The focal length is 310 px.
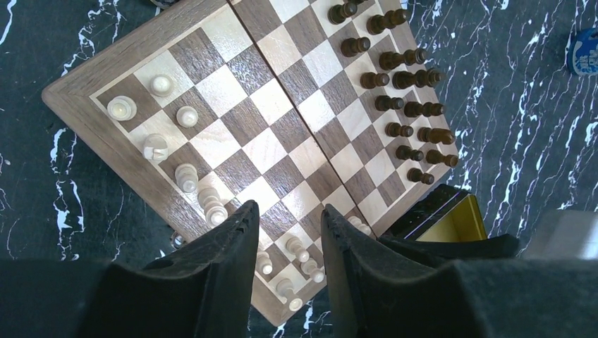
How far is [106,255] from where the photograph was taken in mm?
258

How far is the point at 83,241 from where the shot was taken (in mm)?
249

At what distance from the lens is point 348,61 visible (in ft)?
0.91

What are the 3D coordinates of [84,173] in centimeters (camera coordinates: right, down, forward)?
(-16.5, 0.1, 23.8)

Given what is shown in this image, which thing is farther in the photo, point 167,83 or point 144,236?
point 144,236

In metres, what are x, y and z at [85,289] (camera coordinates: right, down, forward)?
(-0.022, 0.012, 0.031)

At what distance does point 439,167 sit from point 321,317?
8.97 inches

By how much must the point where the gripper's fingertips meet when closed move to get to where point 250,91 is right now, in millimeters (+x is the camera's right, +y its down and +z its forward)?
(-33, -83, 100)

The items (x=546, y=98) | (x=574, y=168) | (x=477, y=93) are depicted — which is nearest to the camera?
(x=477, y=93)

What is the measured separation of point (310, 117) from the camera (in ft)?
0.90

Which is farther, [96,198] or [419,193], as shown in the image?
[419,193]

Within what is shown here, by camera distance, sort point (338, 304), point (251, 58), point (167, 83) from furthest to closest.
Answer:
point (251, 58) > point (167, 83) > point (338, 304)

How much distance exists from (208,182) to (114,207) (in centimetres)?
8.1

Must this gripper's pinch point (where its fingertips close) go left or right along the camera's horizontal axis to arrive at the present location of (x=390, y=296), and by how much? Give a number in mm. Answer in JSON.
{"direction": "right", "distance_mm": 17}

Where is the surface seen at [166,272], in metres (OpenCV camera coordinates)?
(-0.028, 0.022, 0.067)

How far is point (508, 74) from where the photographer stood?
400mm

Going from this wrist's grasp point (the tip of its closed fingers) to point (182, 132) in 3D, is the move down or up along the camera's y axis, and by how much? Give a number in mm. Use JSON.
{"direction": "up", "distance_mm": 48}

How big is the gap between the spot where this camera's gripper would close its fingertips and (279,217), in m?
0.14

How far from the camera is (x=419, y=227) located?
332 millimetres

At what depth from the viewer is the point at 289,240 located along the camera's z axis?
0.29 m

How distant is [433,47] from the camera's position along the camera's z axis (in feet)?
1.12

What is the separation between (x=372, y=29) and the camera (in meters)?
0.28

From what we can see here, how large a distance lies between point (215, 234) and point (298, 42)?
20.5 centimetres

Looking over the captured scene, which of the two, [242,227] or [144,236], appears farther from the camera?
[144,236]

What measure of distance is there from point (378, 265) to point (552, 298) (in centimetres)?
4.5

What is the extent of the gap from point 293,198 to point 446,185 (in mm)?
202

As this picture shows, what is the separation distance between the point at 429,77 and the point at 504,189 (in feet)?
0.97
